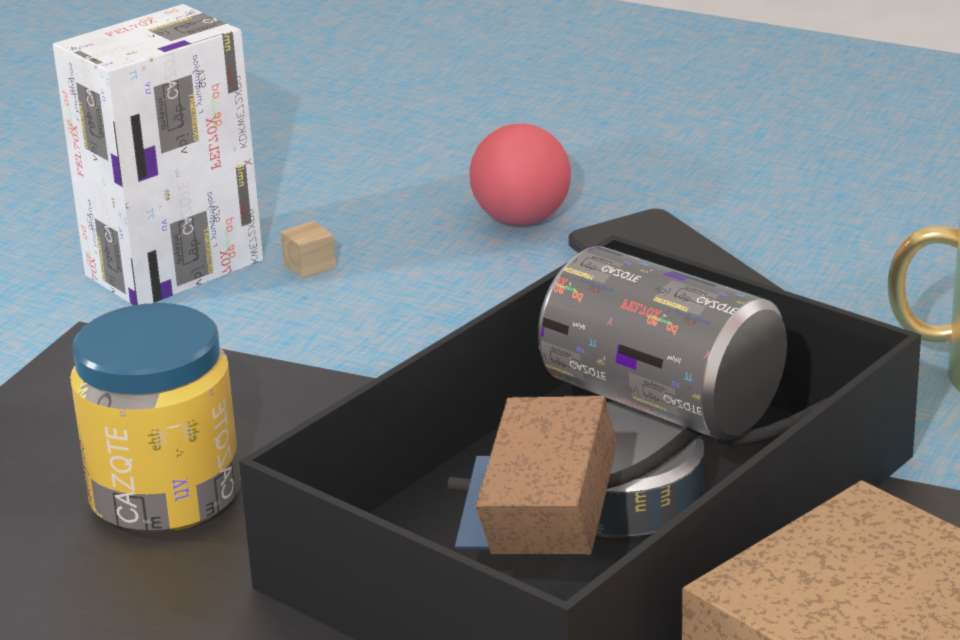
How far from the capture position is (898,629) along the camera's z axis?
0.934 meters

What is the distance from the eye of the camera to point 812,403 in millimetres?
1188

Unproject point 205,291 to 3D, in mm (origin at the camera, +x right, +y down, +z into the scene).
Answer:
(-172, -18, 1362)

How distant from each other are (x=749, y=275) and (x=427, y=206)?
0.790 feet

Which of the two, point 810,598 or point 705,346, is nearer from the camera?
point 810,598

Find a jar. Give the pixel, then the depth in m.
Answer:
(155, 417), 1.086 m

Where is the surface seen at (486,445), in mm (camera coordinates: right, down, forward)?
(4, 68, 1183)

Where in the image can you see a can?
(663, 341)

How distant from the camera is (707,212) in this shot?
143.4cm

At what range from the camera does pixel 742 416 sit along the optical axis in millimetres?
1092

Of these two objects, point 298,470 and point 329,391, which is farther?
point 329,391

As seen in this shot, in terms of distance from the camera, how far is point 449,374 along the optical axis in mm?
1150

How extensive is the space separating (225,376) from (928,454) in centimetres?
37.8

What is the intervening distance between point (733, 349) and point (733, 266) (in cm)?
28.7

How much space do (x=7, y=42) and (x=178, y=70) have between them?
0.506 m

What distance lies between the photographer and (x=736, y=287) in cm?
119.1

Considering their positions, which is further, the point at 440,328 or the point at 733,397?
the point at 440,328

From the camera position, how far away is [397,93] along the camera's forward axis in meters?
1.633

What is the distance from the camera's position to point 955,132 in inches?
60.33
